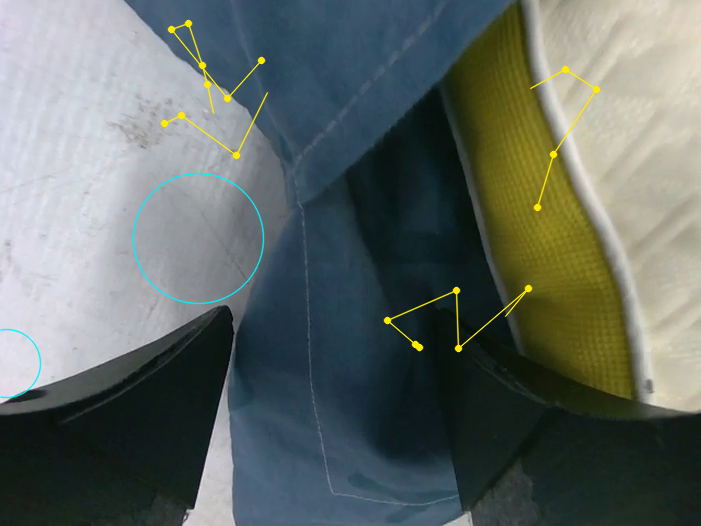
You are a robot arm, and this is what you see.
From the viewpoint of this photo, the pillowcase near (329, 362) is 124mm away.
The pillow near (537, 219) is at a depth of 91mm.
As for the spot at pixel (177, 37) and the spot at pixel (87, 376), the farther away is the spot at pixel (177, 37).
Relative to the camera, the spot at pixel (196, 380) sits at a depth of 115mm.
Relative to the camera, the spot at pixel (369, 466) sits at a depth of 135mm.
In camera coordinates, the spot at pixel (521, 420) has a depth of 74mm.
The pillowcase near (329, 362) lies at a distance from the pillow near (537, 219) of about 68mm.
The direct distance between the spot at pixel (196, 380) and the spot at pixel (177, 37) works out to 99mm.
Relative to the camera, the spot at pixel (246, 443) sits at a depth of 148mm.
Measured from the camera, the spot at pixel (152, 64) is 133mm away.
